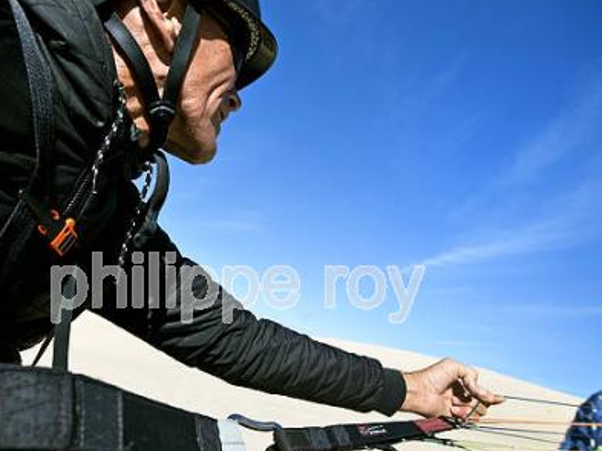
I'd like the distance from the camera to the helmet chin strap at column 146, row 74. (Unit: inches) Use a full sentence.
Along the camera's viewing axis, the helmet chin strap at column 146, row 74 is 27.5in out.

Which lies at the greater depth: point column 268, row 356 or point column 80, row 121? Use a full sentence.
As for point column 268, row 356 and point column 80, row 121, the farther away is point column 268, row 356.

Checking: how far is point column 204, row 338 from the helmet chin strap at column 146, row 74 in inches? Use a full sentence.
Between point column 204, row 338 and the helmet chin strap at column 146, row 74, the distance is 13.4in.

Find the depth of point column 83, row 57. (Unit: inches) Use a full sentence.
The estimated depth of point column 83, row 57 from the camera is 22.3in.

